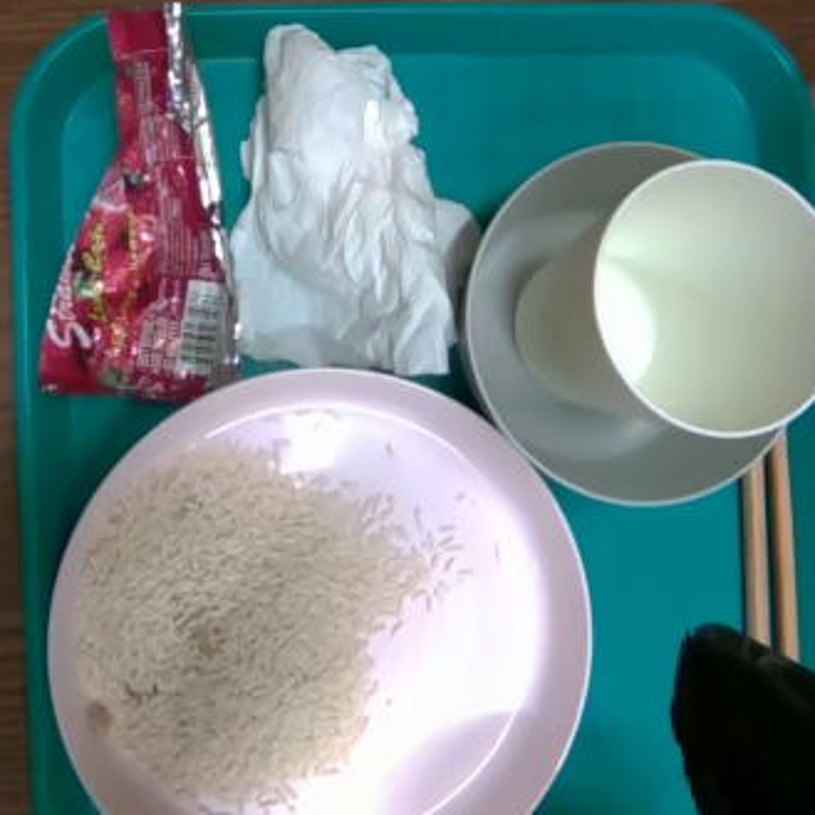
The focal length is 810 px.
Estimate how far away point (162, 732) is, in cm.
28.2
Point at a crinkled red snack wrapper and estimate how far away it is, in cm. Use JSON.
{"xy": [135, 234], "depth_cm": 28.8}
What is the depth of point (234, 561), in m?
0.282
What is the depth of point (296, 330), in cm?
29.5
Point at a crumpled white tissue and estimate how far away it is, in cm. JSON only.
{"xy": [333, 196], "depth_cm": 27.7}
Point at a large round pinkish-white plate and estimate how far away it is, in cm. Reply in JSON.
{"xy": [494, 667], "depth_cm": 29.4}
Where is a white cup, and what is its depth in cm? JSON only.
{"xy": [722, 296], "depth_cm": 25.9}
